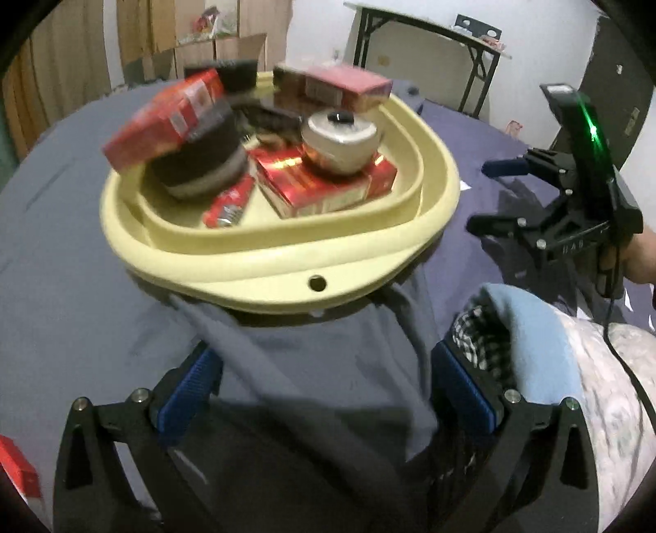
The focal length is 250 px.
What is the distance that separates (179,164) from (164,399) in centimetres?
15.0

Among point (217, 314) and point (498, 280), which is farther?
point (498, 280)

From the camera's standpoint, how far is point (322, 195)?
0.166 meters

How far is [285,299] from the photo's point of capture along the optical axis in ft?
0.374

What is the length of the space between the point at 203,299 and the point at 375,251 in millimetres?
93

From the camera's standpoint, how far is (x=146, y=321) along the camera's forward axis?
13.2cm

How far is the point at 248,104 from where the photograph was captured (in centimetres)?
19.5

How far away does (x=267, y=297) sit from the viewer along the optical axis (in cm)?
11.4

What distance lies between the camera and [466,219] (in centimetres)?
19.3

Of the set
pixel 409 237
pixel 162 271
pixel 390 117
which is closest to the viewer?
pixel 162 271

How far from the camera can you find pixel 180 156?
0.456 ft

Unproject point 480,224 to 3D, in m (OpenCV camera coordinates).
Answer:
(0.131, -0.037, 0.178)

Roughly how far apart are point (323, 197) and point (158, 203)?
5.12 inches

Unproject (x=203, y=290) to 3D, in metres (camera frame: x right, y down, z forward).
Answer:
(-0.058, 0.010, 0.112)

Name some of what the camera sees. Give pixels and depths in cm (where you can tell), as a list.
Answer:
- flat red foil-wrapped box (324, 189): 16.7 cm
- rumpled grey cloth (320, 349)
- long red carton (164, 119): 10.6 cm
- dark cylindrical container (205, 160): 15.3 cm
- small red packet (230, 203): 17.7 cm

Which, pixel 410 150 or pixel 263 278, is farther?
pixel 410 150

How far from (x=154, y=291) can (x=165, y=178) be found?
0.084m

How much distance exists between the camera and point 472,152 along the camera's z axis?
25.2cm
